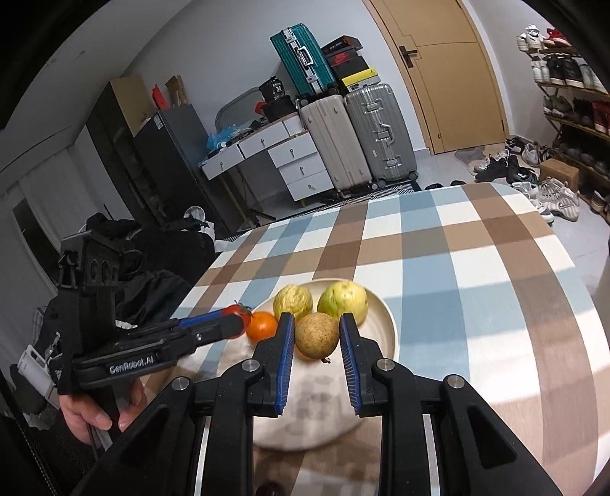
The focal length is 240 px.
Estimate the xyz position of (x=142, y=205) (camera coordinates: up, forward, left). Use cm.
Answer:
(69.7, 214.8, 206.1)

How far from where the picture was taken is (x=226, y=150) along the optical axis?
1.601 metres

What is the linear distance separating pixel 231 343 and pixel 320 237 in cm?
24.8

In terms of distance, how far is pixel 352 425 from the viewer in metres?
0.139

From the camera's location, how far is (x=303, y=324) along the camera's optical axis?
122 mm

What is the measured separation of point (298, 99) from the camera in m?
1.381

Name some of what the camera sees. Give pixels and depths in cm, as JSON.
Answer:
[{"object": "rough brown round fruit", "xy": [317, 335], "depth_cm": 11.6}]

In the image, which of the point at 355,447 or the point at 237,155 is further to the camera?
the point at 237,155

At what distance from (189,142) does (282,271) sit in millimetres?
2079

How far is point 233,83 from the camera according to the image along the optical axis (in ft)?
5.300

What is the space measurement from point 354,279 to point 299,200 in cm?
181.5

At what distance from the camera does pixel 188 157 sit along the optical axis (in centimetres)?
169.7

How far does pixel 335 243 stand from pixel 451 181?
136.7 centimetres

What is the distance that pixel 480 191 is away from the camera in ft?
1.093

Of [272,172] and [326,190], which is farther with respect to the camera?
[272,172]

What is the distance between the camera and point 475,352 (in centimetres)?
15.9

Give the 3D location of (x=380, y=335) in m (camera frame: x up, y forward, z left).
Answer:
(-0.068, 0.213, -0.062)
